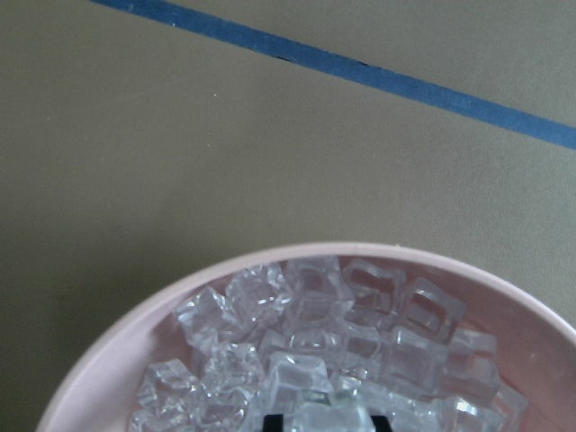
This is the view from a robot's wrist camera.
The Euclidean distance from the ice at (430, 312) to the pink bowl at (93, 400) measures 0.13 metres.
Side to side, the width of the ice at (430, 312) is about 0.02 metres.
